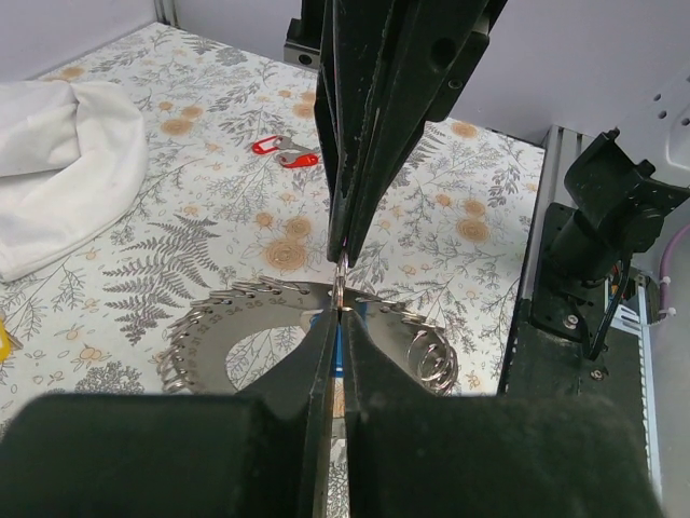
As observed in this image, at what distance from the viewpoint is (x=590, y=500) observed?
3.0 centimetres

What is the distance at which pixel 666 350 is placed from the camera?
0.41m

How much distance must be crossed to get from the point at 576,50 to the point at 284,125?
431mm

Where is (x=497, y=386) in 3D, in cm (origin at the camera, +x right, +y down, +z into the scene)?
(13.2, 10.8, 36.8)

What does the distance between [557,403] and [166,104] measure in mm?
658

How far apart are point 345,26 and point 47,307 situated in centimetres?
37.1

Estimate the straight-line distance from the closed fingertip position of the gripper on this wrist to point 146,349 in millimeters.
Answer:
266

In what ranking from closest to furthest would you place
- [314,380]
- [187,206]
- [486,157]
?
[314,380], [187,206], [486,157]

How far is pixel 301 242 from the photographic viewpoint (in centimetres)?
44.9

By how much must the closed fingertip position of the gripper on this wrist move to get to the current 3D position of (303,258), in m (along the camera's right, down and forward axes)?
(-0.042, -0.025, 0.285)

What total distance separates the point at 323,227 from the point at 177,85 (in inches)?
13.93

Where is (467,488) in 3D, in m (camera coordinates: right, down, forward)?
(0.009, 0.016, 0.030)

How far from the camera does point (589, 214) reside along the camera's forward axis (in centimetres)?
37.7

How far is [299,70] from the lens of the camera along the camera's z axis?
694 mm

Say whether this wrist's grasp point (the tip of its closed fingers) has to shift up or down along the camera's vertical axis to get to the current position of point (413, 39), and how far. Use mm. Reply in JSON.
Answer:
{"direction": "up", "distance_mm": 85}

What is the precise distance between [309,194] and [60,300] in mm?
273

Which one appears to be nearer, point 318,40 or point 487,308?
point 318,40

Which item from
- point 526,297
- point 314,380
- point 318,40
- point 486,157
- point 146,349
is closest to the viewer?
point 314,380

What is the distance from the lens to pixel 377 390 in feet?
0.26

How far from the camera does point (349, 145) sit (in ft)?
0.47

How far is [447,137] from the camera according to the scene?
2.018 feet

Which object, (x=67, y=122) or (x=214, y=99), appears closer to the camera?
(x=67, y=122)

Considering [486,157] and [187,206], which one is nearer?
[187,206]

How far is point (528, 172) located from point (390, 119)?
51.5 centimetres

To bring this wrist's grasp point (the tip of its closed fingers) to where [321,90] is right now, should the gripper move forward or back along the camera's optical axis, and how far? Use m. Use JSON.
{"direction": "forward", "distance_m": 0.034}

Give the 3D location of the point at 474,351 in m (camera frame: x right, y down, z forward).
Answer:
(0.118, 0.080, 0.388)

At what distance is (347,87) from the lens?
0.13m
